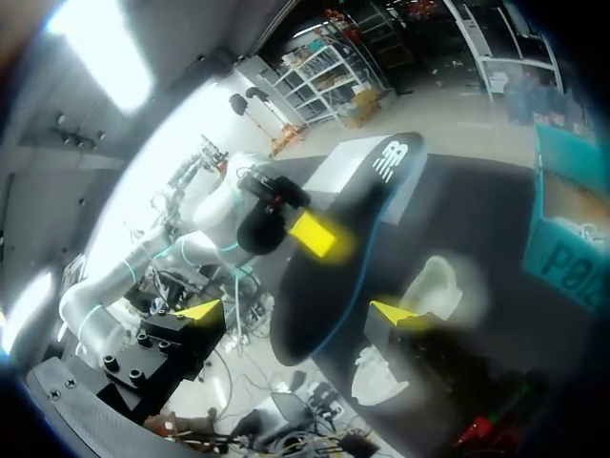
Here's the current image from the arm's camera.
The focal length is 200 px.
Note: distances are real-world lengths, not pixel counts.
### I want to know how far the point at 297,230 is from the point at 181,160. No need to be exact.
5ft

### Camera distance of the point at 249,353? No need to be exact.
5ft

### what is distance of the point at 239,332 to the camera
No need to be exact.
6ft

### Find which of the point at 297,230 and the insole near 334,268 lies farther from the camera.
The point at 297,230

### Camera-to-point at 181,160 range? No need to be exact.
4ft

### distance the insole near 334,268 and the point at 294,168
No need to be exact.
4ft

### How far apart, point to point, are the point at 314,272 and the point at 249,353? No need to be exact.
6ft

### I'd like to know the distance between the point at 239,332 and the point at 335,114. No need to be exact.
14ft

